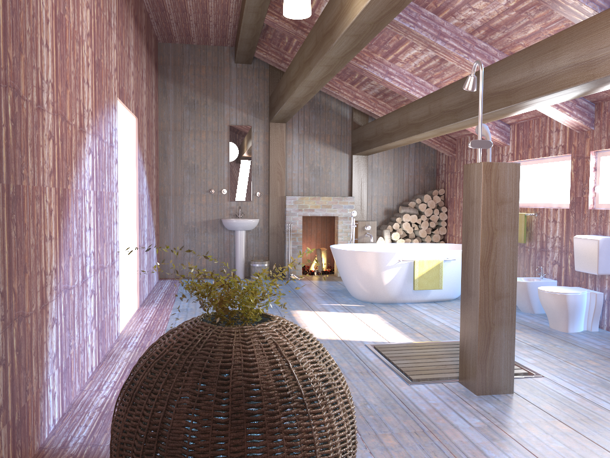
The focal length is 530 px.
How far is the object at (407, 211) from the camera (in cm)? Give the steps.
Endpoints: (398, 208), (418, 212)
Physical size ≈ 32.5 cm
Apparent size = √((418 - 398)² + (212 - 208)²) = 20 px
Depth = focal length · physical size / apparent size = 530 · 32.5 / 20 = 861.2 cm
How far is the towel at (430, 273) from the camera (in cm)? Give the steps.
Endpoints: (428, 259), (428, 290)
Physical size ≈ 35.0 cm
Apparent size = 290 - 259 = 31 px
Depth = focal length · physical size / apparent size = 530 · 35.0 / 31 = 598.4 cm
